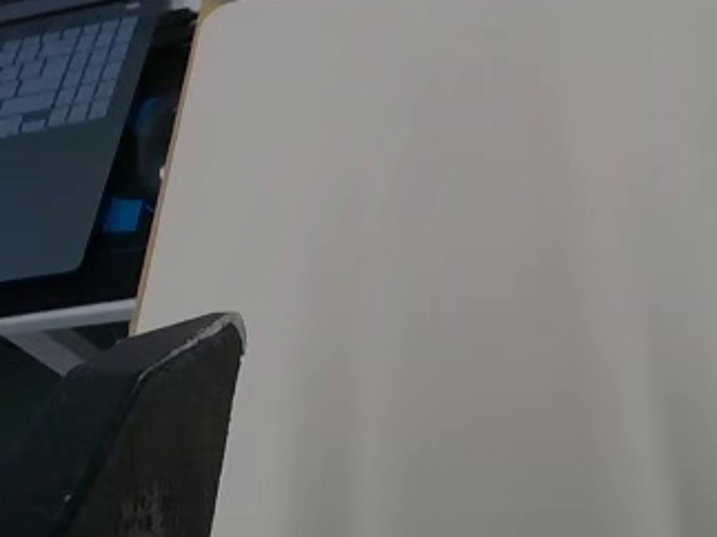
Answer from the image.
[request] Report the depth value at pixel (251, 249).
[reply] I'd say 27.5 centimeters.
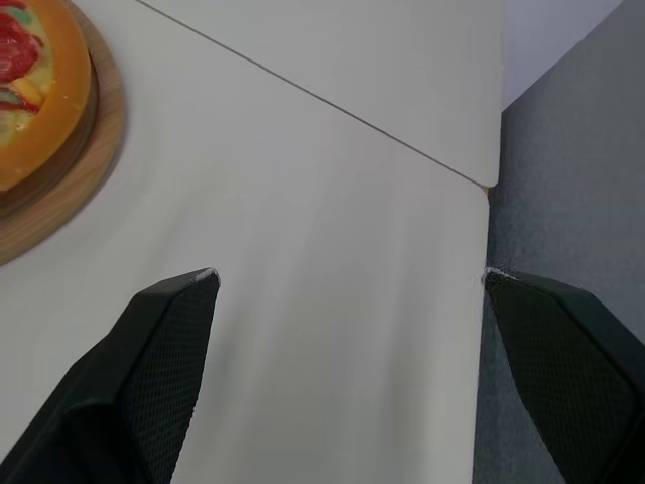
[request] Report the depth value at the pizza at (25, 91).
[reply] I'd say 17.0 centimeters.
